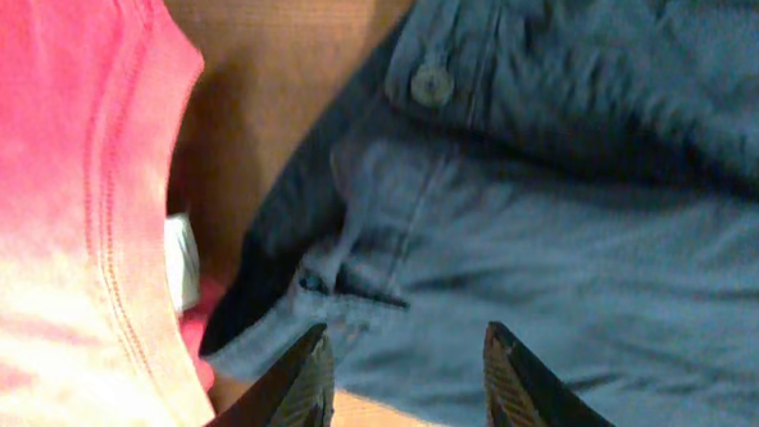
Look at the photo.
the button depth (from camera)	18.3 centimetres
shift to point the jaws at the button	right: 1.0 centimetres, up: 3.6 centimetres
